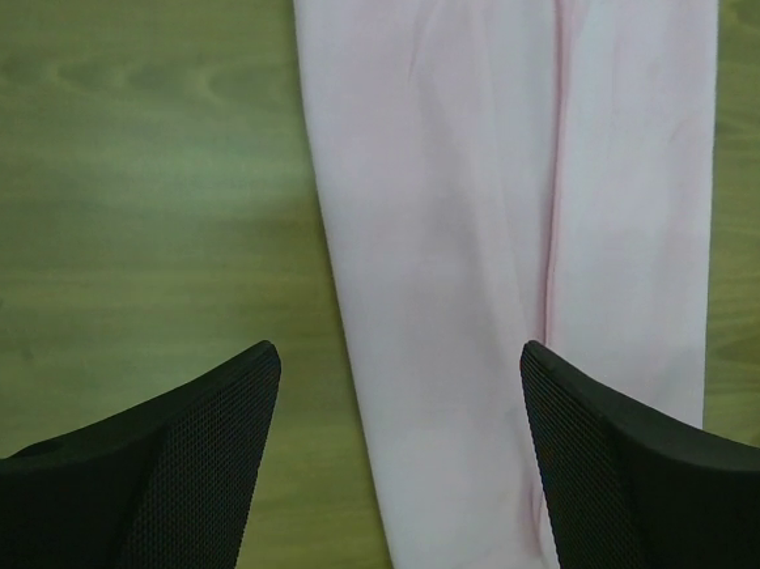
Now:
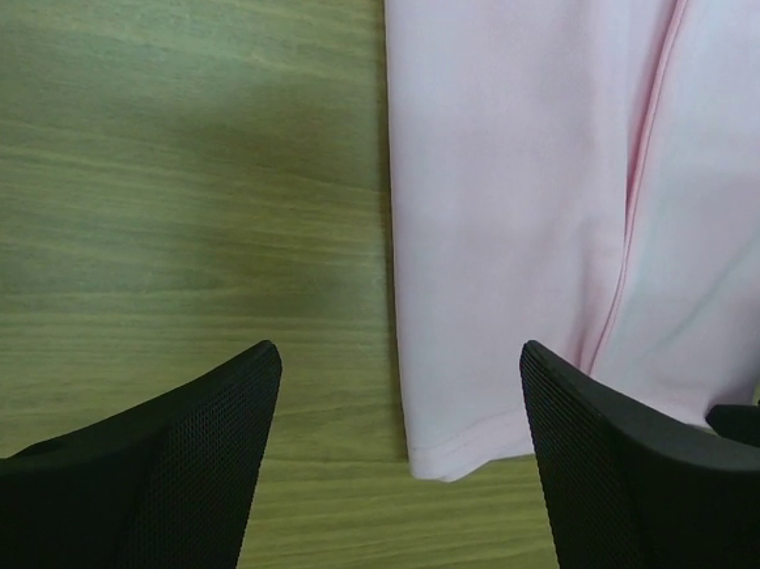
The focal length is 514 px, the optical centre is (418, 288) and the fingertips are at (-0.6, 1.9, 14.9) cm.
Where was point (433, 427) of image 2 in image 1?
out of view
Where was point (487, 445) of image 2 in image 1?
out of view
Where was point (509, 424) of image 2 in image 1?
[488, 565]
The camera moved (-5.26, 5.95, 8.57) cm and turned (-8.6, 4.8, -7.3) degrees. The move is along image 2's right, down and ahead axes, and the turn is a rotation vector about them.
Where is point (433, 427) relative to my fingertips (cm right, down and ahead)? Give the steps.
Same point in image 1: out of view, so can't triangulate
Depth ≈ 24.9 cm
Right of the camera = (x − centre x) × depth ÷ focal length = (433 − 418) × 24.9 ÷ 514 = 0.7 cm
Down from the camera = (y − centre y) × depth ÷ focal length = (427 − 288) × 24.9 ÷ 514 = 6.7 cm
Offset = (right, down, depth) − fingertips = (0.7, 6.7, 24.9) − (-0.6, 1.9, 14.9) = (1.3, 4.8, 10.0) cm
If I closed now, would that point be between the fingertips? no
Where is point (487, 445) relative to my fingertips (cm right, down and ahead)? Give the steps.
Same point in image 1: out of view, so can't triangulate
Depth ≈ 26.3 cm
Right of the camera = (x − centre x) × depth ÷ focal length = (487 − 418) × 26.3 ÷ 514 = 3.5 cm
Down from the camera = (y − centre y) × depth ÷ focal length = (445 − 288) × 26.3 ÷ 514 = 8.0 cm
Offset = (right, down, depth) − fingertips = (3.5, 8.0, 26.3) − (-0.6, 1.9, 14.9) = (4.1, 6.1, 11.4) cm
If I closed now, would that point be between the fingertips? no
